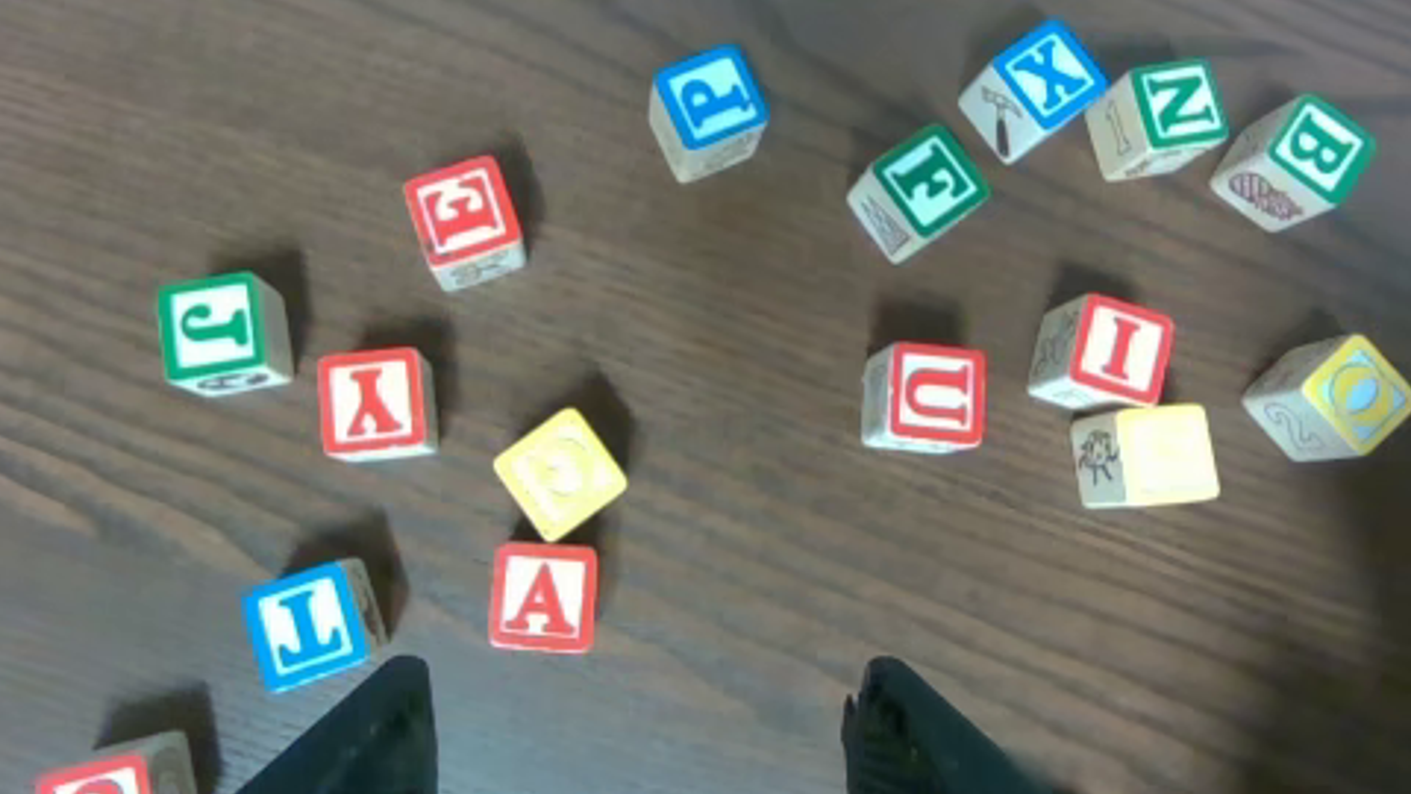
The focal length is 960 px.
> What does the yellow cube @ column 559, row 474 measure across?
1.2 inches
> Along the viewing direction, how far away is the yellow cube @ column 559, row 474?
11.3 inches
